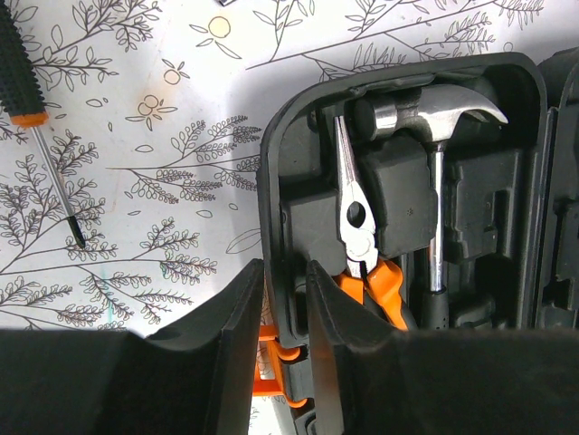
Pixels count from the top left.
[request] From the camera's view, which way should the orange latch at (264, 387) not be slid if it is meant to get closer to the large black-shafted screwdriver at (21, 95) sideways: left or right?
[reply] right
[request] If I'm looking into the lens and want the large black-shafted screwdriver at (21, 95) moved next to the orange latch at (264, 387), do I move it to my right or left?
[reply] left
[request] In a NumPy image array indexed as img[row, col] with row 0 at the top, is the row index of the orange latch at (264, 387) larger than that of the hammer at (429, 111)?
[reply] yes
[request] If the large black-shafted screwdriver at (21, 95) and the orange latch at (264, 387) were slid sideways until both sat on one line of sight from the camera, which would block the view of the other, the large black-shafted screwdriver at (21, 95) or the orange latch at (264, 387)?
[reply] the large black-shafted screwdriver
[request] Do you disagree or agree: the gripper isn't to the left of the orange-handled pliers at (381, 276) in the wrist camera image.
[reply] disagree
